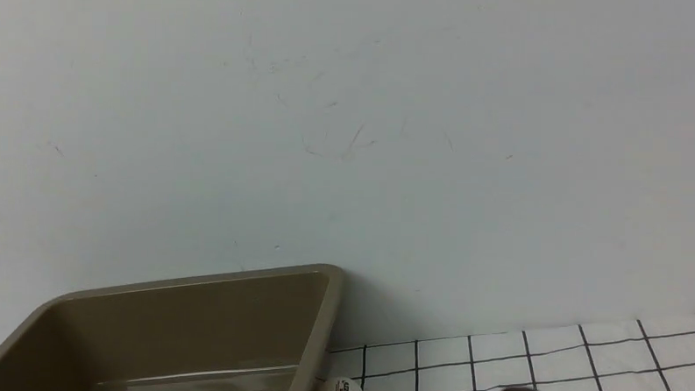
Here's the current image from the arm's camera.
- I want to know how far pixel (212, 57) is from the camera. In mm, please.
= 634
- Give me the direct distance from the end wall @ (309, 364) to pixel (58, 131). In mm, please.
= 304
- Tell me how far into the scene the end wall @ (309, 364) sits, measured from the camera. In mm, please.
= 572
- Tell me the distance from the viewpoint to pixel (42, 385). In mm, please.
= 706
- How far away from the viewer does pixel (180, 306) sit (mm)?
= 728
